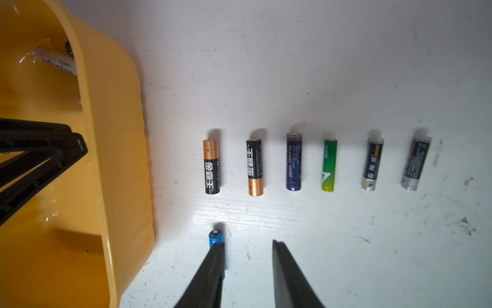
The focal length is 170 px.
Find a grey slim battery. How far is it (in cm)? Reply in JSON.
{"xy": [421, 144], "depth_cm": 13.6}
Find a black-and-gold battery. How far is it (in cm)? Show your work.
Position in the image: (253, 143)
Edges: (253, 139), (255, 196)
Span in pixels = √((255 - 253)² + (196 - 139)²) = 57 px
Physical span ≈ 4.7 cm
Distance from the camera = focal length × physical span / span in pixels = 170 × 4.7 / 57 = 14.0 cm
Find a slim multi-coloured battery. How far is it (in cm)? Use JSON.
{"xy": [375, 144], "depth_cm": 14.0}
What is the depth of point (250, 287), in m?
0.187
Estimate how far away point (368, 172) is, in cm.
14.5
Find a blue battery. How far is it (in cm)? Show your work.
Position in the image: (294, 137)
Edges: (293, 190), (294, 131)
Span in pixels = √((294 - 293)² + (190 - 131)²) = 59 px
Physical span ≈ 4.7 cm
Distance from the camera = focal length × physical span / span in pixels = 170 × 4.7 / 59 = 13.5 cm
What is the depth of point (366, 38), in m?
0.135
